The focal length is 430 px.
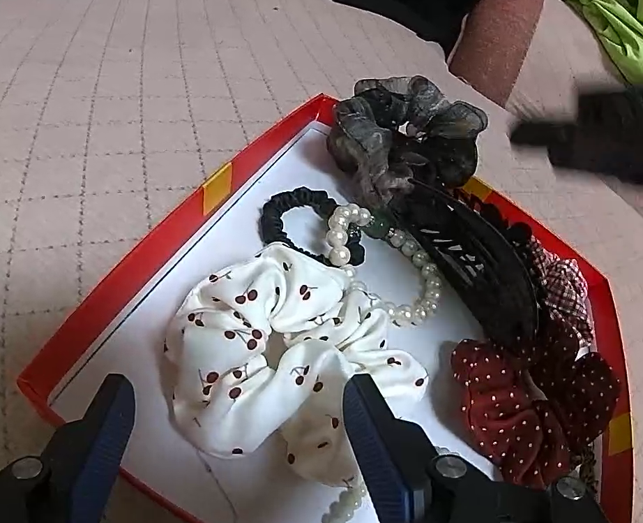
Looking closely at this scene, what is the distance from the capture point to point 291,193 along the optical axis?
0.227 metres

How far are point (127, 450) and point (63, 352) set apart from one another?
4.0 centimetres

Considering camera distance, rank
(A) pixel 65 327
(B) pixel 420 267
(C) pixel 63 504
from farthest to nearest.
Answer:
(B) pixel 420 267, (A) pixel 65 327, (C) pixel 63 504

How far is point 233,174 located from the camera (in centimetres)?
20.2

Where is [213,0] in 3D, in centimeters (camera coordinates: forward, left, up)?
(45.5, 12.1, 33.0)

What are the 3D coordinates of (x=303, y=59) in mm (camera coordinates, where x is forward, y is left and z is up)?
(396, 12, 202)

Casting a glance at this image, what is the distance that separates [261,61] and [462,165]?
0.711ft

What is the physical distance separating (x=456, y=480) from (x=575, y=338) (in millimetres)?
167

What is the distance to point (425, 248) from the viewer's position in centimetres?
23.1

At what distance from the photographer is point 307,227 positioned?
0.715ft

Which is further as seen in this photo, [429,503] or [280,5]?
[280,5]

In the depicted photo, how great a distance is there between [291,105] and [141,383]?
0.817 feet

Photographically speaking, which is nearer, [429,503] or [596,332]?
[429,503]

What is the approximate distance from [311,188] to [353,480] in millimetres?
160

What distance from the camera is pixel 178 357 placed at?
126mm

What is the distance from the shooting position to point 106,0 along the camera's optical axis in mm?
393

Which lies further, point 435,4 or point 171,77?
point 435,4

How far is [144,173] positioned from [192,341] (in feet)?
0.432

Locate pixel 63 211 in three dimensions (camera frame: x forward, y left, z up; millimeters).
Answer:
(181, 125, 26)

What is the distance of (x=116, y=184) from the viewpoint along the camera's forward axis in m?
0.204

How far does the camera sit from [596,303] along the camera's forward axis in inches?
10.95

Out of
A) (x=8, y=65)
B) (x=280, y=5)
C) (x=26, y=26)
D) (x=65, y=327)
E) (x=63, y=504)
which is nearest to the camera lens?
(x=63, y=504)

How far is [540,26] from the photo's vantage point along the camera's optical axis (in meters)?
0.523
